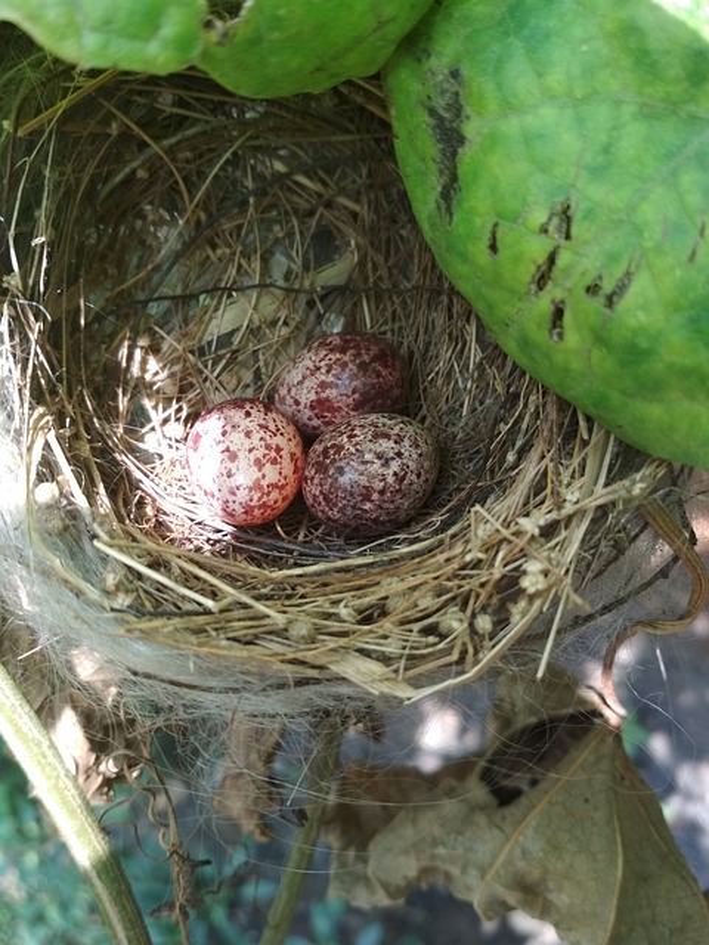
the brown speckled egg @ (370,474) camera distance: 0.25 metres
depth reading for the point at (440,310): 0.26 metres
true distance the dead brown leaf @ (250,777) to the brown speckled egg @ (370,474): 0.05 metres
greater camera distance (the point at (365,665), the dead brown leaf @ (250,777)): the dead brown leaf @ (250,777)
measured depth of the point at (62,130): 0.25 metres
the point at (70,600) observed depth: 0.23 metres
